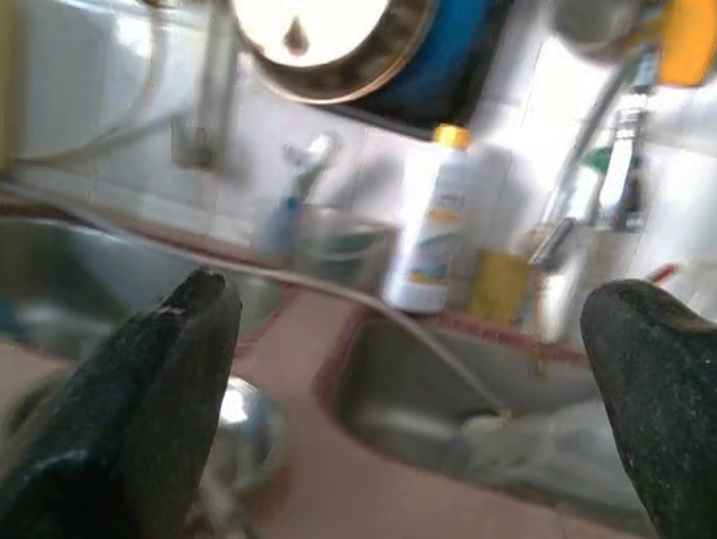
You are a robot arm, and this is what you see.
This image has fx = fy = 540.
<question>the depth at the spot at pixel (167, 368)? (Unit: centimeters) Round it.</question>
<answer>7</answer>
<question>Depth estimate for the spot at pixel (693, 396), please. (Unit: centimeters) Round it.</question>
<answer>7</answer>
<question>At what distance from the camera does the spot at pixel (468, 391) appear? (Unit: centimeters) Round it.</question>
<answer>67</answer>
